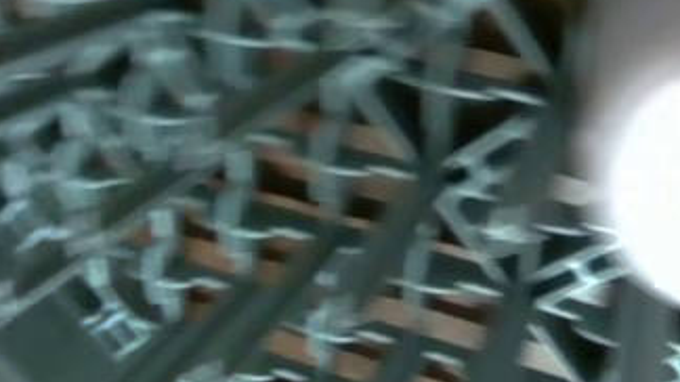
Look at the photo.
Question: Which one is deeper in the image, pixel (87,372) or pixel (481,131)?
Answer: Pixel (87,372).

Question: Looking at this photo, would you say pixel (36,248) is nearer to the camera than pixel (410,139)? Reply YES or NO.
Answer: NO.

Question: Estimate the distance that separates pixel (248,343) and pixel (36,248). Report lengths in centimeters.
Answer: 17.5 centimeters.

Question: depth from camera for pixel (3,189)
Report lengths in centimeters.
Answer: 34.6 centimeters.

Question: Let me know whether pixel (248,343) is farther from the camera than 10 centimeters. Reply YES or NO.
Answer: YES.

